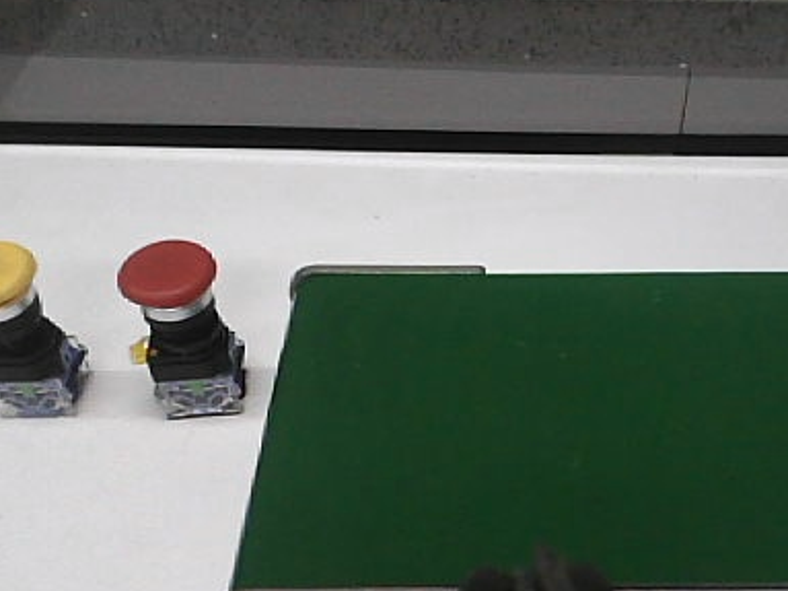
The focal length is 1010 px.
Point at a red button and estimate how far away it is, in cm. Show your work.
Position in the image: (169, 272)
Edge pixels: (118, 273), (215, 273)
Span in pixels = 215 − 118 = 97 px
Real span ≈ 3.7 cm
Distance = focal length × real span / span in pixels = 1010 × 3.7 / 97 = 38.5 cm
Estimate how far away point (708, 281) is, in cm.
41.3
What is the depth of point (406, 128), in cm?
59.0
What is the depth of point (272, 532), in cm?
32.9
